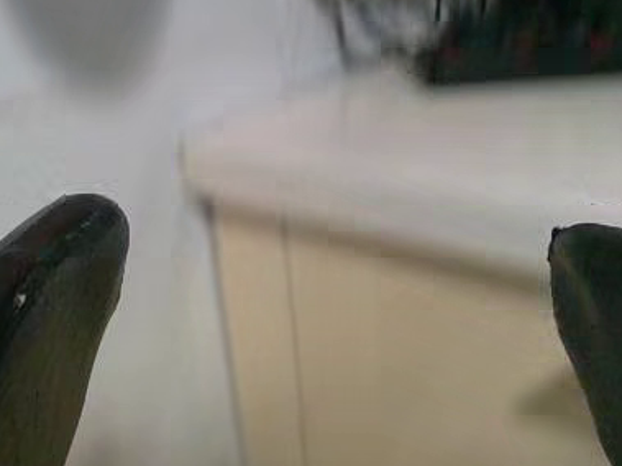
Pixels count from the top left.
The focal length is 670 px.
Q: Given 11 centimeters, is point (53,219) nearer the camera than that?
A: Yes
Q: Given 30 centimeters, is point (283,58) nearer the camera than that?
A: No
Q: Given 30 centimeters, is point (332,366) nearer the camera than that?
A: No
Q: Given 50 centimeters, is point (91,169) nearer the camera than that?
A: Yes
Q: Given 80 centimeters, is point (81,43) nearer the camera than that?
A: Yes
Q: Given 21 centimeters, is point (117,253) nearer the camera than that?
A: Yes
